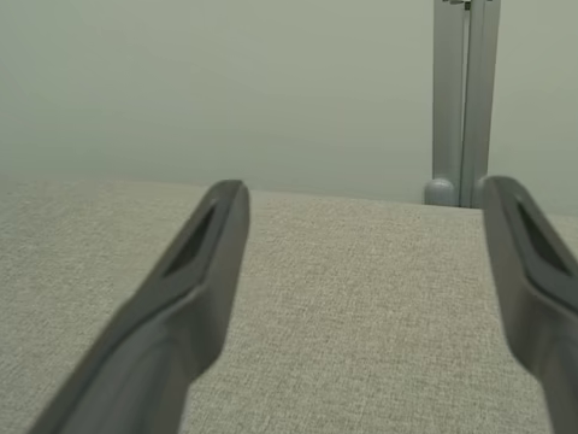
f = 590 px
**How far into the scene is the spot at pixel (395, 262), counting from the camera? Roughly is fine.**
Close to 36 centimetres.

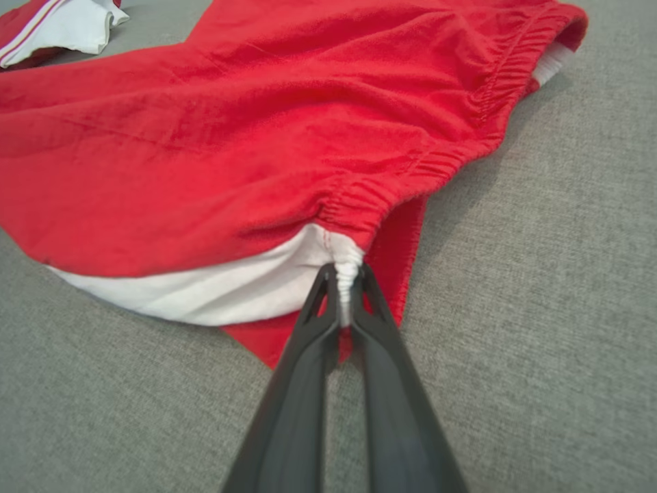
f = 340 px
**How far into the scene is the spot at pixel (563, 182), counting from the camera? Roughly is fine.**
Close to 13 centimetres.

